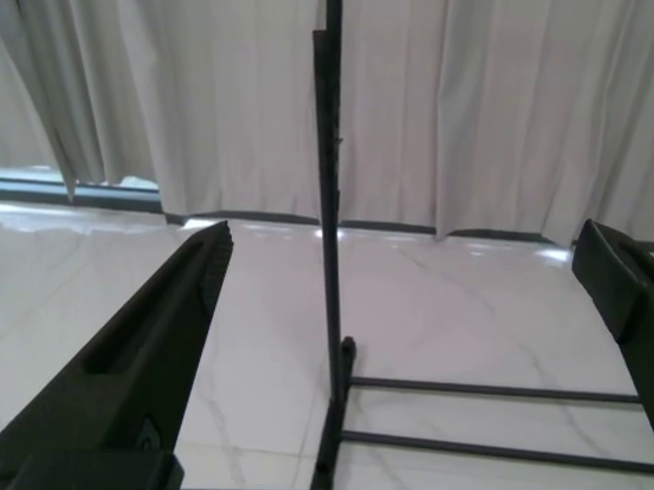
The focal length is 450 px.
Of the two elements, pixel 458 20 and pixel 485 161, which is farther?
pixel 485 161

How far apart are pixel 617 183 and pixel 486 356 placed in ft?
2.403

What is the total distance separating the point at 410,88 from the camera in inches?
54.68

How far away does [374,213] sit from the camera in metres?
1.607

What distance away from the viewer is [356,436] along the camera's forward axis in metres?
0.895

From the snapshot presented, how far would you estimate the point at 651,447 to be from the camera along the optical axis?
84.4cm

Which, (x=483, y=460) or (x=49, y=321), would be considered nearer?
(x=483, y=460)

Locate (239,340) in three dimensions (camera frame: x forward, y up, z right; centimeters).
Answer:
(115.9, -24.5, -21.6)

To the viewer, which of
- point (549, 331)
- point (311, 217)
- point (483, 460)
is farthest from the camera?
point (311, 217)

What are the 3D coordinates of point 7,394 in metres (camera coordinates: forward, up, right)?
(1.047, -0.332, -0.701)

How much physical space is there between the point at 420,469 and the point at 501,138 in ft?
3.461

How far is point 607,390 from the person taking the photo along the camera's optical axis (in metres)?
0.975

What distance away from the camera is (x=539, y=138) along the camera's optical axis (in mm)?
1399

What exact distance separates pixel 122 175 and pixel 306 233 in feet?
2.351

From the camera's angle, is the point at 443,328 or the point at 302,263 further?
the point at 302,263

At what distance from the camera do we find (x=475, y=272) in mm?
1381

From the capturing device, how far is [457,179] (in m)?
1.477

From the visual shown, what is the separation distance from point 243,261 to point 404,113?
0.702 meters

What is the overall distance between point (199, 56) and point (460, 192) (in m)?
0.950

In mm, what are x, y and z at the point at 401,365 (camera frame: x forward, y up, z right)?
(1071, -295, 186)

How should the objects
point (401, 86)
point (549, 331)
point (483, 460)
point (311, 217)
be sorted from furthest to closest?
point (311, 217)
point (401, 86)
point (549, 331)
point (483, 460)

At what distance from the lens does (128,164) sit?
5.552ft

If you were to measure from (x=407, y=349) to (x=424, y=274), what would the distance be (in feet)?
1.089
